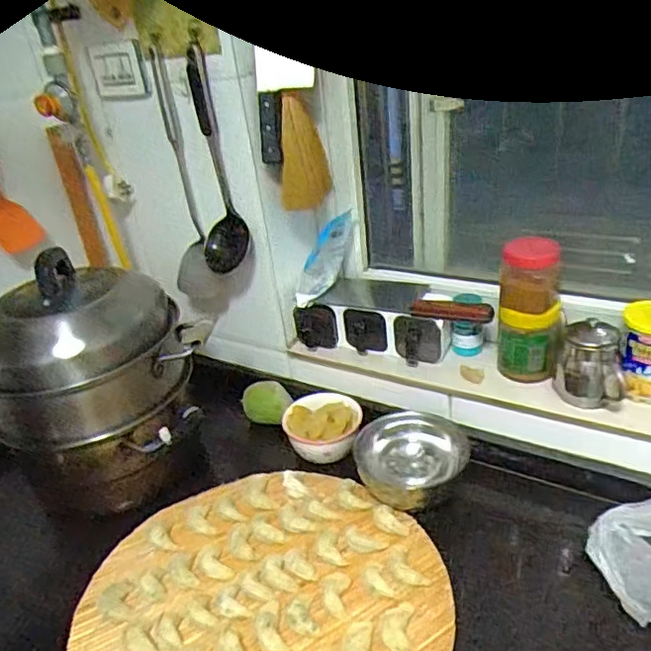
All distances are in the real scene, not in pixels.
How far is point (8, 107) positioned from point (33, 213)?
19.1cm

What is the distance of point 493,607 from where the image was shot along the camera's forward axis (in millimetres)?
664

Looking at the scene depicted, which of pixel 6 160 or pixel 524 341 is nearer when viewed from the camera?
pixel 524 341

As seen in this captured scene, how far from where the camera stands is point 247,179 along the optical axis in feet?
2.974

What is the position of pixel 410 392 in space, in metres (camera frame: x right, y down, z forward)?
(0.135, 0.107, 0.930)

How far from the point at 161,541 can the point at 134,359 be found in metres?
0.253

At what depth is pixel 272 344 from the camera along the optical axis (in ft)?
3.411

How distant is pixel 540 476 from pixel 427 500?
165mm

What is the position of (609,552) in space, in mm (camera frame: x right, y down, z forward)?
(301, 240, 615)

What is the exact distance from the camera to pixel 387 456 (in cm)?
82.0

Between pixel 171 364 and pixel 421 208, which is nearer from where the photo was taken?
pixel 171 364

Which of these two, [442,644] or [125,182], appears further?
[125,182]

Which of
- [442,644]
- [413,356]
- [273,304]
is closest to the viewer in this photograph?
[442,644]

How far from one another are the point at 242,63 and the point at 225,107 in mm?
68

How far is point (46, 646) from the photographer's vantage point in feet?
2.927

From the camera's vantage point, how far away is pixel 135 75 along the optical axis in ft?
2.982

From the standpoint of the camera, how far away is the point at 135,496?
2.864ft

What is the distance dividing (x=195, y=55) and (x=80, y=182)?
0.430 metres

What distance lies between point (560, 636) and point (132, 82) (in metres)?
0.955

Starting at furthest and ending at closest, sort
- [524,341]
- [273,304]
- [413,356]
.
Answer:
1. [273,304]
2. [413,356]
3. [524,341]

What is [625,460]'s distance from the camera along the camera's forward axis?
0.747 meters

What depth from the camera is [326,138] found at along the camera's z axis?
939mm

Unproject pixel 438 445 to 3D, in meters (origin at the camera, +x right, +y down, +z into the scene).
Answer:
(0.159, 0.169, 0.816)
